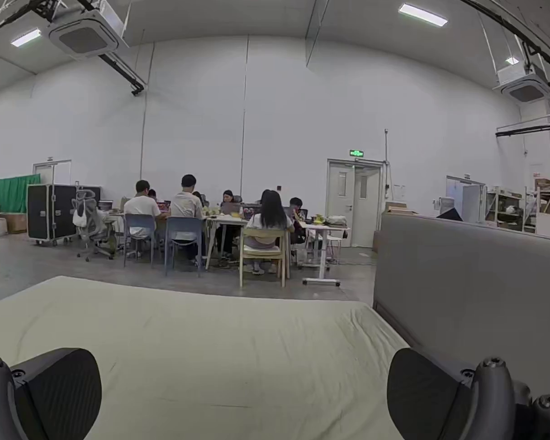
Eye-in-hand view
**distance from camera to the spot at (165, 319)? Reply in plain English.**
In this image, the depth of the spot at (165, 319) is roughly 102cm.

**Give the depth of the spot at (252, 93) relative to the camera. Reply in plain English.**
From the viewpoint of this photo, the spot at (252, 93) is 593cm away.

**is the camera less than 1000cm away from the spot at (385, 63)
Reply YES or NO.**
YES

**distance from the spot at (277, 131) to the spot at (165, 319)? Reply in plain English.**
Going straight from the spot at (277, 131) to the spot at (165, 319) covers 569cm.

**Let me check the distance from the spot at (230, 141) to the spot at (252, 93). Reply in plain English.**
The distance of the spot at (230, 141) from the spot at (252, 93) is about 137cm.

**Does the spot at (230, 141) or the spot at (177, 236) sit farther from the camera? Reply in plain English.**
Of the pair the spot at (230, 141) and the spot at (177, 236), the one farther out is the spot at (230, 141).

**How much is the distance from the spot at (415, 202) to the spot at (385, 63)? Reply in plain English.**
The Euclidean distance from the spot at (415, 202) to the spot at (385, 63) measures 397cm.

